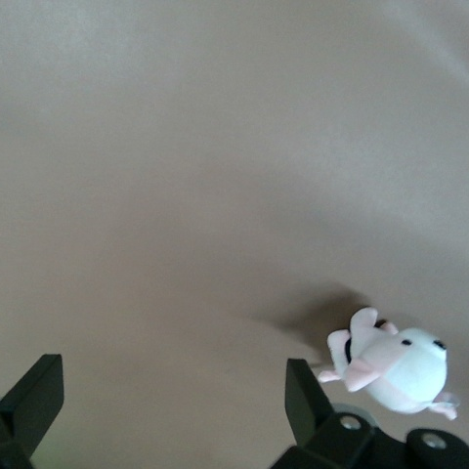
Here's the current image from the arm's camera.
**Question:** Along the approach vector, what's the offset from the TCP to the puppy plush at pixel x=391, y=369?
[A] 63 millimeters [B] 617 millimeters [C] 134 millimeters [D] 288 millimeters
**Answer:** D

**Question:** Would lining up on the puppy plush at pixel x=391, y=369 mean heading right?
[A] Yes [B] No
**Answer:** A

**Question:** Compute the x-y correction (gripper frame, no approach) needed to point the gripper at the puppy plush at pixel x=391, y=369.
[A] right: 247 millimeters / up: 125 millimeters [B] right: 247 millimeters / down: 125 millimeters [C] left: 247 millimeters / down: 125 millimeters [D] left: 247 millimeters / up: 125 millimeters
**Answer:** B

